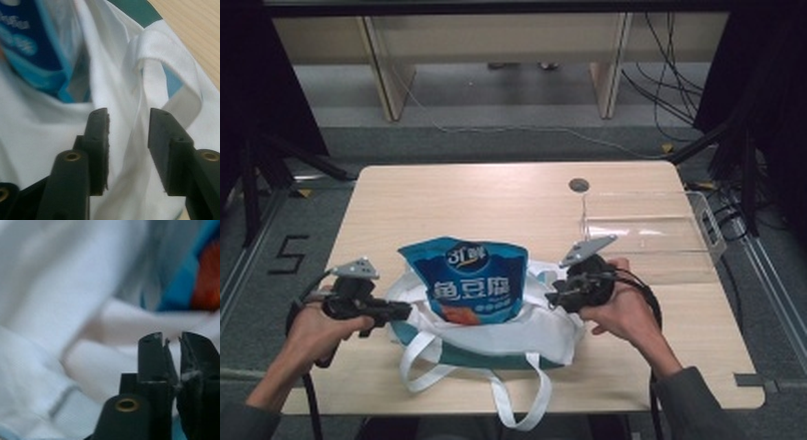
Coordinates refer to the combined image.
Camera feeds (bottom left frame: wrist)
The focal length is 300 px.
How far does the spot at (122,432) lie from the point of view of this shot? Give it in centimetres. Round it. Maybe 6 centimetres.
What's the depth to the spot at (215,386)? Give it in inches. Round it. That's 3 inches.
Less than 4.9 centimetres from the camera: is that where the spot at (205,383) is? no
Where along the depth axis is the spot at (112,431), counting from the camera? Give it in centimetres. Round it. Maybe 6 centimetres.
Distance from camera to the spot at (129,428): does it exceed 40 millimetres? yes
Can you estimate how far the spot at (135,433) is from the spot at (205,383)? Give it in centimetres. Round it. 2 centimetres or so.
